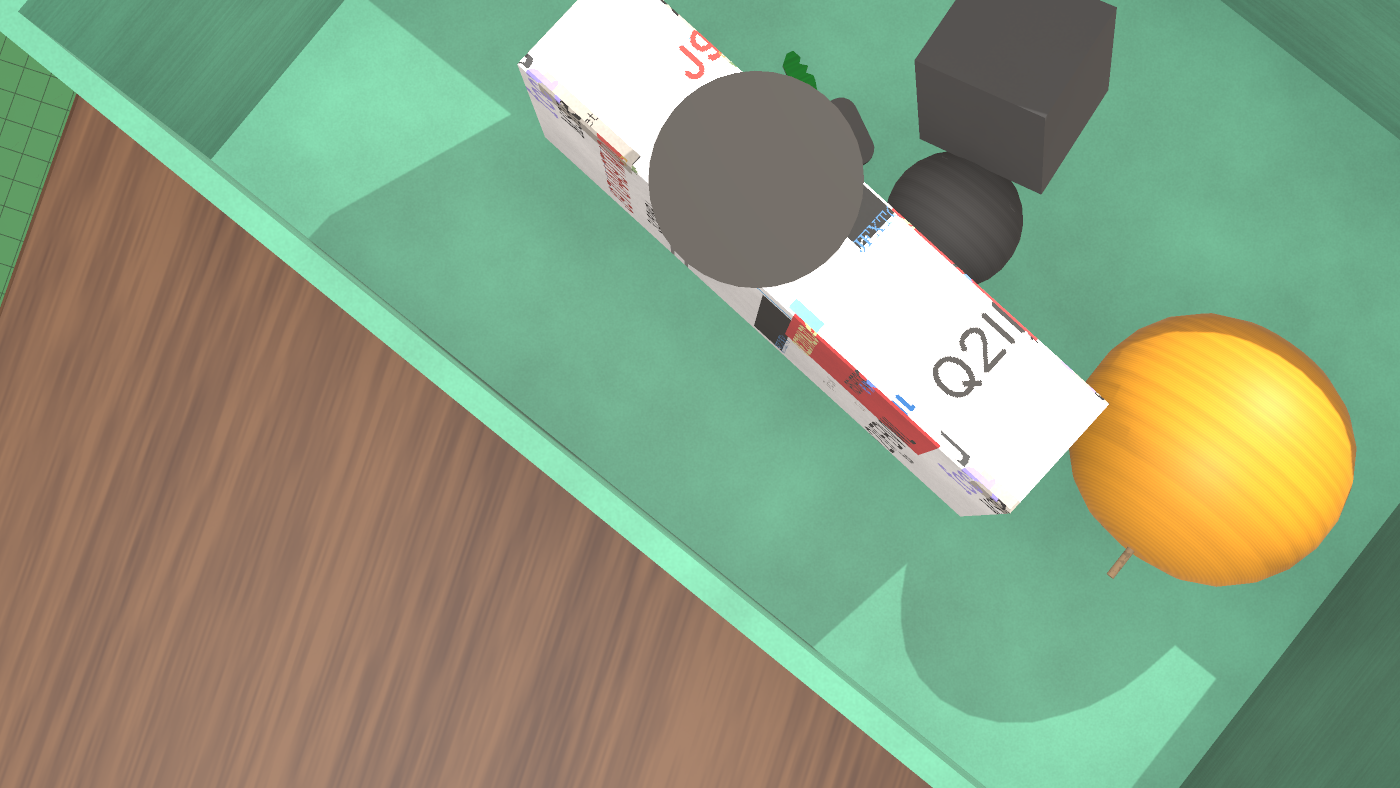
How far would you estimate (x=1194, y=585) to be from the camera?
0.575 m

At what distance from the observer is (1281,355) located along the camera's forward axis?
510 mm

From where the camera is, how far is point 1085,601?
574 mm

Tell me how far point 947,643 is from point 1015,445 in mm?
110

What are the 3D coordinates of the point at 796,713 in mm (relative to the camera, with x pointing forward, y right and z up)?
(575, 31, -102)

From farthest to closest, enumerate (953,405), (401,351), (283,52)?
1. (283,52)
2. (953,405)
3. (401,351)

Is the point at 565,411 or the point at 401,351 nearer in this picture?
the point at 401,351

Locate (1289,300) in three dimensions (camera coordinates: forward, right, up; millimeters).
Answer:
(582, 190, 30)

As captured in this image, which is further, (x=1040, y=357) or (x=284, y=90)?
(x=284, y=90)

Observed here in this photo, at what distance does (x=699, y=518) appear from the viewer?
0.576 meters

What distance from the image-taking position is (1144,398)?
50.9 centimetres

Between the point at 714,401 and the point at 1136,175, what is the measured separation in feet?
0.510

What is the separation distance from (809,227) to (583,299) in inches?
5.39

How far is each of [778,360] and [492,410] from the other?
7.26 inches

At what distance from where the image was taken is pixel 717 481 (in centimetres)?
57.7

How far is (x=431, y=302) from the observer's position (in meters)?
0.581

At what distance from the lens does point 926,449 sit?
506 millimetres
